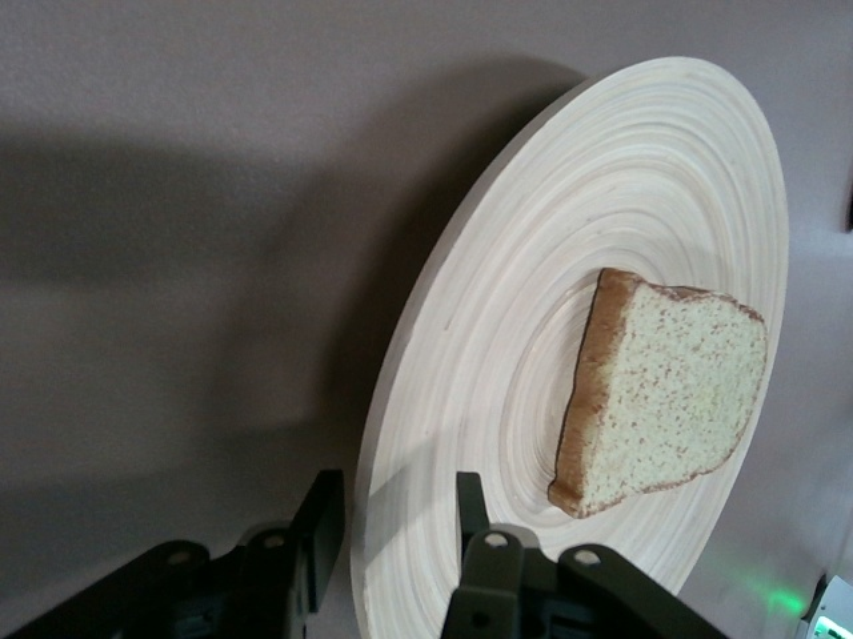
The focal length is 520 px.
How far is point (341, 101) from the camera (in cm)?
15.5
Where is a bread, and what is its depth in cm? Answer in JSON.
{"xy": [673, 358], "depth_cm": 25.9}
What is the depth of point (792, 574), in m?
0.803
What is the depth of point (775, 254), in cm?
30.2
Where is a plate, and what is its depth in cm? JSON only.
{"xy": [647, 173], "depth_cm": 22.0}
